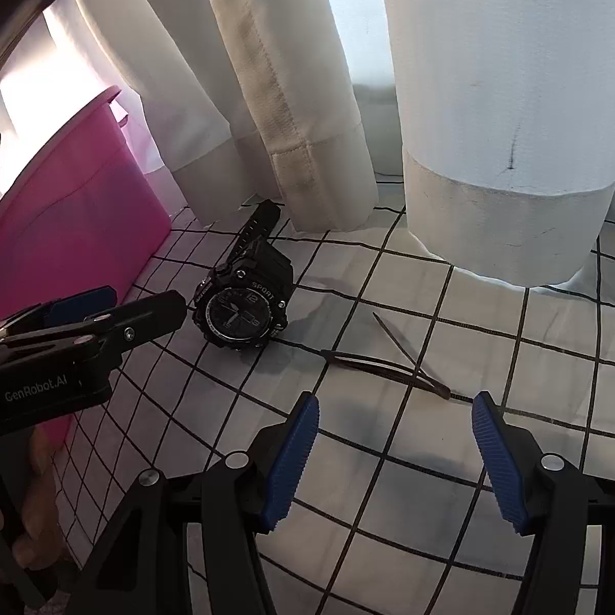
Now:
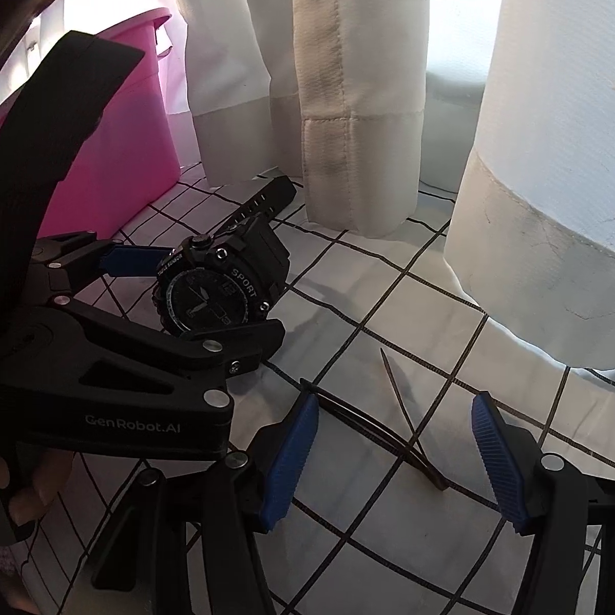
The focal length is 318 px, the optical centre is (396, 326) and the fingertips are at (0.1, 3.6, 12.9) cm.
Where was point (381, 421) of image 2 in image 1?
[390, 360]
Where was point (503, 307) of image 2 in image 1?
[460, 256]
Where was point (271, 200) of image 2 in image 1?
[263, 223]
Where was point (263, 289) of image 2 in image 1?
[278, 291]
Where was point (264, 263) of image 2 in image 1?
[273, 272]
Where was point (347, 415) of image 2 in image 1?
[363, 365]
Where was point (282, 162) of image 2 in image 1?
[259, 188]
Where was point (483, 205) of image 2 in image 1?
[420, 185]
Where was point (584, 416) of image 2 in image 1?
[549, 323]
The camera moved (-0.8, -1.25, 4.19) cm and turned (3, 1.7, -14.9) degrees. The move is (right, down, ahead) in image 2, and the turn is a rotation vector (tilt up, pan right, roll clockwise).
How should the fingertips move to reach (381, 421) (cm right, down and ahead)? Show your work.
In image 1: (390, 360)
Lens distortion: small
Corrected for the turn = (390, 360) rotated by (-3, -1.7, 14.9) degrees = (370, 373)
Shift in y = 373 − 421 = -48 px
Pixels from centre = 373 − 326 = 47 px
Depth = (focal length × move down − pixels from centre × move ahead) ÷ shift = (318 × (-1.25) − 47 × 4.19) ÷ (-48) = (-397.5 − 196.93) ÷ (-48) = -594.43 ÷ (-48) = 12.4 cm
Right of the camera = (x − centre x) × depth ÷ focal length = (381 − 396) × 12.4 ÷ 318 = -0.6 cm
Down from the camera = (y − centre y) × depth ÷ focal length = (421 − 326) × 12.4 ÷ 318 = 3.7 cm
From the fingertips = (right, down, depth) − fingertips = (-0.6, 3.7, 12.4) − (0.1, 3.6, 12.9) = (-0.7, 0.1, -0.5) cm
Would the fingertips close on that exact spot? yes
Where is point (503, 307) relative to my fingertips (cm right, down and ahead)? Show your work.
In image 1: (460, 256)
Lens distortion: small
Corrected for the turn = (460, 256) rotated by (-3, -1.7, 14.9) degrees = (463, 291)
Shift in x = 463 − 503 = -40 px
Pixels from centre = 463 − 396 = 67 px
Depth = (focal length × move right − pixels from centre × move ahead) ÷ shift = (318 × (-0.8) − 67 × 4.19) ÷ (-40) = (-254.4 − 280.73) ÷ (-40) = -535.13 ÷ (-40) = 13.4 cm
Right of the camera ≈ 4.7 cm
Down from the camera ≈ -0.9 cm
From the fingertips = (right, down, depth) − fingertips = (4.7, -0.9, 13.4) − (0.1, 3.6, 12.9) = (4.6, -4.5, 0.5) cm
Would the fingertips close on that exact spot? no
